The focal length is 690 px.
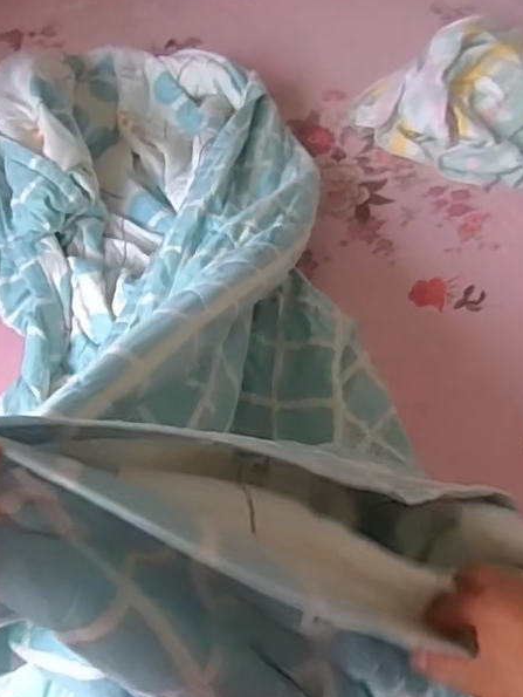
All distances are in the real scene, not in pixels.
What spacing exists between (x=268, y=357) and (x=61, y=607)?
0.515 m

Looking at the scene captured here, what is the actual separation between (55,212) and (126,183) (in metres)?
0.159

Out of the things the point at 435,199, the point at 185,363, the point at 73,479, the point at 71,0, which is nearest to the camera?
the point at 73,479

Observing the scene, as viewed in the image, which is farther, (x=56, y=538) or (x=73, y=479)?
(x=56, y=538)

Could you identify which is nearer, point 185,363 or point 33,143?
point 185,363

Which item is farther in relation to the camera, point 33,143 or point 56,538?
point 33,143

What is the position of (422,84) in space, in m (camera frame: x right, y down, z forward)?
(0.252, -0.414, 1.066)

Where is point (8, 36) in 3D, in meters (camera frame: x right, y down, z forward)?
(-0.513, -0.633, 1.365)

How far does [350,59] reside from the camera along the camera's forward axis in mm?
1289

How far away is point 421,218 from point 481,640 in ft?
2.376

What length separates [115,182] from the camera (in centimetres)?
108.3

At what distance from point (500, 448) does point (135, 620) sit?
1.947 feet

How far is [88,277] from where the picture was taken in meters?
0.891

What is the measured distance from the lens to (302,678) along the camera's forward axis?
50.5cm

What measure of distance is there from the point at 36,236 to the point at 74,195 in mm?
80

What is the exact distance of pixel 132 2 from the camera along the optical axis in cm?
146.1

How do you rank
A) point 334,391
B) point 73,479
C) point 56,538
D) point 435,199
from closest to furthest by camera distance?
point 73,479 < point 56,538 < point 334,391 < point 435,199

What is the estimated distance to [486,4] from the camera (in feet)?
4.418

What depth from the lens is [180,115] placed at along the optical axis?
3.863 ft

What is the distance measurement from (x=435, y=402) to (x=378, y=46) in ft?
2.572

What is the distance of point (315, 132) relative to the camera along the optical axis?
3.826 feet

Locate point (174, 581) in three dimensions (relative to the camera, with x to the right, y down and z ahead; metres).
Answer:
(-0.050, 0.132, 0.401)

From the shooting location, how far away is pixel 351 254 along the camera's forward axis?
1.001 metres
